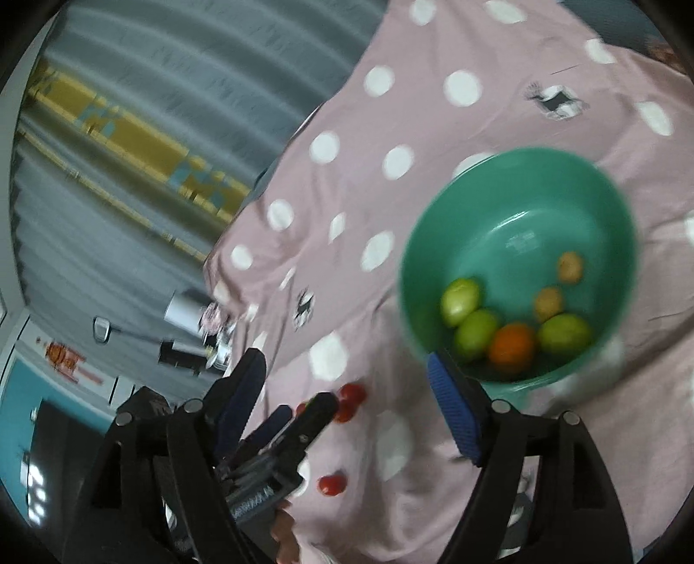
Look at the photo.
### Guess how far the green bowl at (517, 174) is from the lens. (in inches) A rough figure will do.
8 in.

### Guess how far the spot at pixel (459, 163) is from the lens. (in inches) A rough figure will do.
14 in.

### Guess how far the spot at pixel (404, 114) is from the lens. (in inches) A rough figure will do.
17 in.

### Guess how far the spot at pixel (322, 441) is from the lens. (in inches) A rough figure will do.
12 in.

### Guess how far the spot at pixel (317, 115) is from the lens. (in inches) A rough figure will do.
21 in.

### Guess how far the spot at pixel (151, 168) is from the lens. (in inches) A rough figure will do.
32 in.

